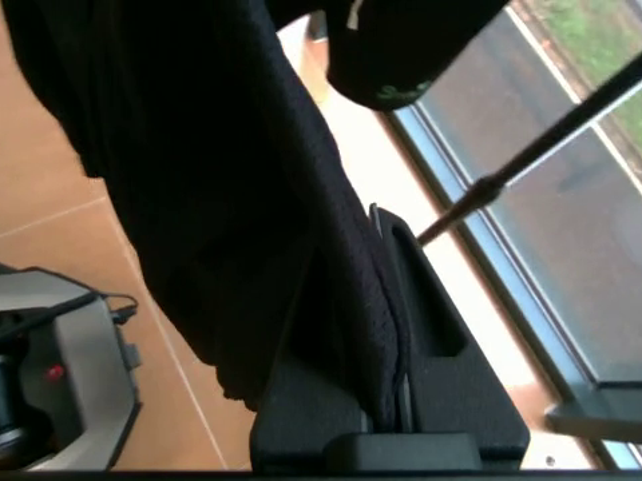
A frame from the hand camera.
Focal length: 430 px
(1) Find the depth of point [155, 319].
Solution: 1136 millimeters
(2) Work out how far point [610, 408] is from the camera's viewpoint.
Solution: 1195 millimeters
(3) Find how much deeper point [64, 245] is than point [30, 409] in this image.
Solution: 260 millimeters
(4) is the camera less than 1100 millimeters away from point [534, 310]
Solution: no
(5) Which is closest to the camera between point [530, 324] and point [409, 64]?
Solution: point [409, 64]
